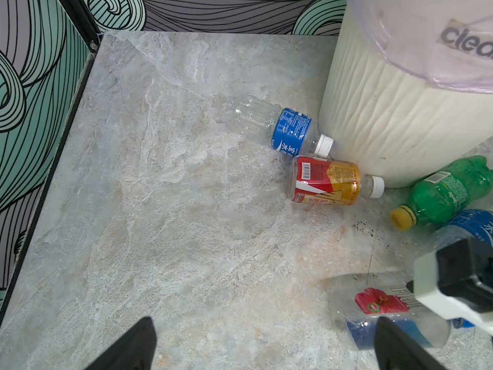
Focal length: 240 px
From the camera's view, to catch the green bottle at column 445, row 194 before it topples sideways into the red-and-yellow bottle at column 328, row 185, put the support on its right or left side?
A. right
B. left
B
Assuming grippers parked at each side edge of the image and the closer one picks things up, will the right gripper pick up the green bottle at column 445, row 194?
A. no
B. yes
B
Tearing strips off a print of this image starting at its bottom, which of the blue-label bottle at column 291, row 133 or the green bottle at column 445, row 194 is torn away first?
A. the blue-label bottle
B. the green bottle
B
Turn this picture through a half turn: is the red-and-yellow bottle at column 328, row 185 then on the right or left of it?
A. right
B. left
B
